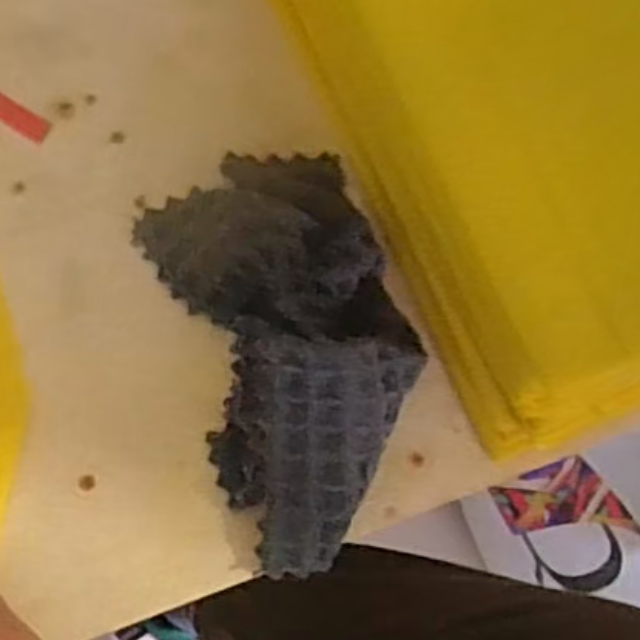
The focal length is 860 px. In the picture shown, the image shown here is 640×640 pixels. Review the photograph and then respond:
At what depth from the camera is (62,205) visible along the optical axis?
1.194ft

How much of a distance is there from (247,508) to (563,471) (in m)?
0.415

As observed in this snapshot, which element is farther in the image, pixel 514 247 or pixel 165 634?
pixel 165 634

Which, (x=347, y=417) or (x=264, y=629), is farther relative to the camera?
(x=264, y=629)

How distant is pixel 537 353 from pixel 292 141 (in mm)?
173

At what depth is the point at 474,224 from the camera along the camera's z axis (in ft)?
0.865

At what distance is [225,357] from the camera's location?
1.175 feet

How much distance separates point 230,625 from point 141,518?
9.73 inches

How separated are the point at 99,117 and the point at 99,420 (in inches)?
5.23

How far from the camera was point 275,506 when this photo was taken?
0.332 m

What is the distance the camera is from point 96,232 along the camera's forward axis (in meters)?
0.364

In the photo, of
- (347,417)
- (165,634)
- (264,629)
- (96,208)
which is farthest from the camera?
(165,634)

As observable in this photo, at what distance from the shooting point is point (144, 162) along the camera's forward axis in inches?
14.79

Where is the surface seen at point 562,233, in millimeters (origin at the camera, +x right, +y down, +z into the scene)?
(63, -22, 257)

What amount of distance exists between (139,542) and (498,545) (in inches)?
17.13

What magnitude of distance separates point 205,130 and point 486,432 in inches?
6.86

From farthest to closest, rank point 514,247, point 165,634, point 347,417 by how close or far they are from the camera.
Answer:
point 165,634 → point 347,417 → point 514,247

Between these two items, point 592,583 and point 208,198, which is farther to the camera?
point 592,583

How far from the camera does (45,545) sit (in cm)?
32.6

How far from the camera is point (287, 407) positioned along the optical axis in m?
0.327

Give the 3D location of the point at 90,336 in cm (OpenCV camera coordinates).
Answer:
(-9.6, 0.7, 35.1)

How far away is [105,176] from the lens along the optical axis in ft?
1.217

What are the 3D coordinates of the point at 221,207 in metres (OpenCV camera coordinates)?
(-0.042, -0.046, 0.363)
